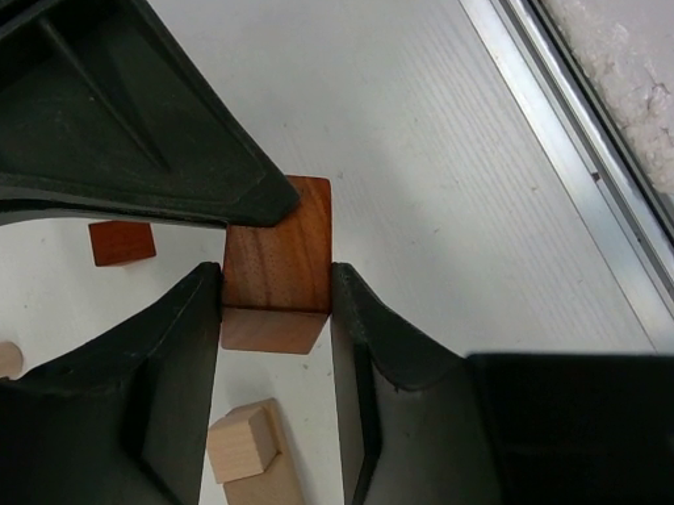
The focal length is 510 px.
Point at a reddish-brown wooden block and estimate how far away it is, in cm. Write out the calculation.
Location: (120, 241)
Edge pixels: (92, 246), (153, 238)
Apparent size = √((153 − 92)² + (246 − 238)²) = 62 px
Actual size ≈ 4.0 cm
Distance = focal length × actual size ÷ apparent size = 510 × 4.0 ÷ 62 = 32.9 cm
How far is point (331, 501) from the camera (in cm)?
31.5
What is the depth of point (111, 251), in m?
0.348
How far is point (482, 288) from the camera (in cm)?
30.7
